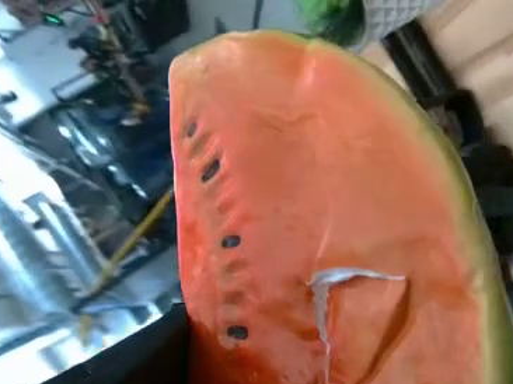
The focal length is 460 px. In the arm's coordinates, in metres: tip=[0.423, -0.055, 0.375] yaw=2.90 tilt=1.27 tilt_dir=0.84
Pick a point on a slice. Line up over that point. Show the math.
Slice: at (332, 255)
Going straight down, the gripper lands: right of the image
Offset right in the image ≈ -0.011 m
Offset up in the image ≈ 0.029 m
Image right, in the arm's axes = (cos(yaw), sin(yaw)) = (cos(2.90), sin(2.90)) = (-0.971, 0.239)
Image up, in the arm's axes = (-sin(yaw), cos(yaw)) = (-0.239, -0.971)
Move = offset right × image right + offset up × image up = -0.011 × (-0.971, 0.239) + 0.029 × (-0.239, -0.971) = (0.004, -0.031) m
Target = tip + move = (0.423, -0.055) + (0.004, -0.031) = (0.427, -0.086) m
Distance to move = √(0.004² + (-0.031)²) = 0.031 m
Lined up before moving (within 0.02 m)? 0.031 ≥ 0.02, so no
